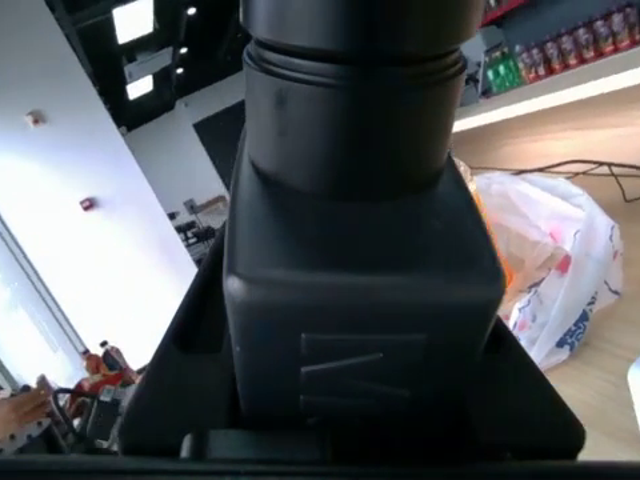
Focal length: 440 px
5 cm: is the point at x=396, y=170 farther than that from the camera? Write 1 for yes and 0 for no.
1

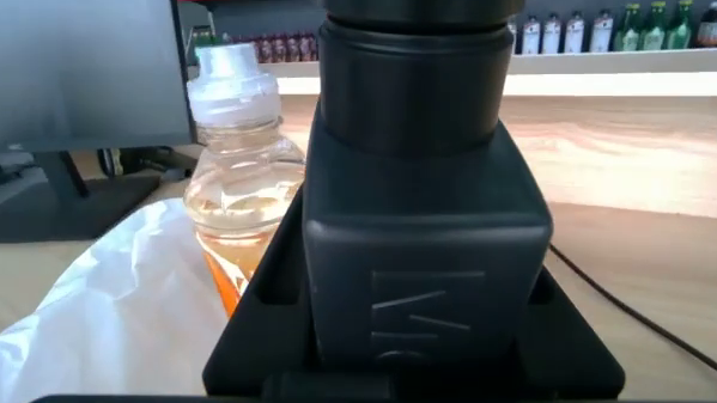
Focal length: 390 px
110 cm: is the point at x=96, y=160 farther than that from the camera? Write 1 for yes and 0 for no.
0

